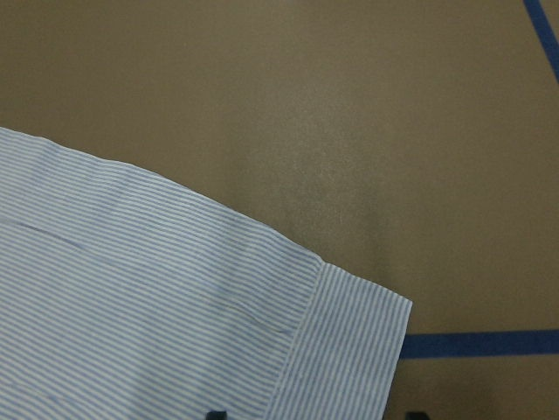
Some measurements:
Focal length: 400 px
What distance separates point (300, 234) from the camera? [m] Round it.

0.20 m

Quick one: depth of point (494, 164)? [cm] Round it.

21 cm

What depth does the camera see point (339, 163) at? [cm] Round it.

22 cm

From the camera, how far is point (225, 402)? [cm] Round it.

17 cm

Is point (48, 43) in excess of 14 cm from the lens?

yes

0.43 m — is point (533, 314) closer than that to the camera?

yes

